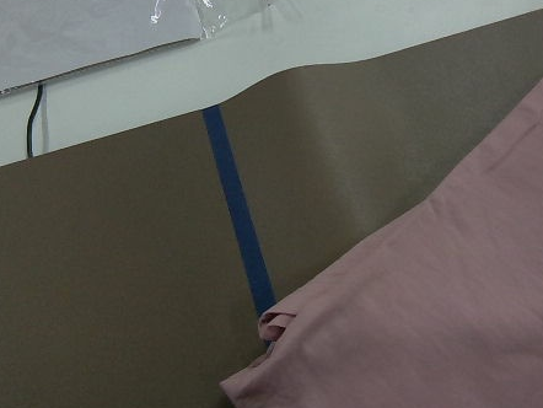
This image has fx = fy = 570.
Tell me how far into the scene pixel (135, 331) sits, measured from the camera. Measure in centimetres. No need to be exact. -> Depth: 27 cm.
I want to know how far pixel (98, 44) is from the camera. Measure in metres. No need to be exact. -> It's roughly 0.51 m from the lens.
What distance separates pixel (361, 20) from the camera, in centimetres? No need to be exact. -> 49 cm from the camera.
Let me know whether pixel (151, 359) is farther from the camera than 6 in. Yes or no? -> yes
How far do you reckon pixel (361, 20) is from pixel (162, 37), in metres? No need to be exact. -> Around 0.18 m, point to point.
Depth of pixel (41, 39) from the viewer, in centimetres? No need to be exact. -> Estimated at 52 cm.
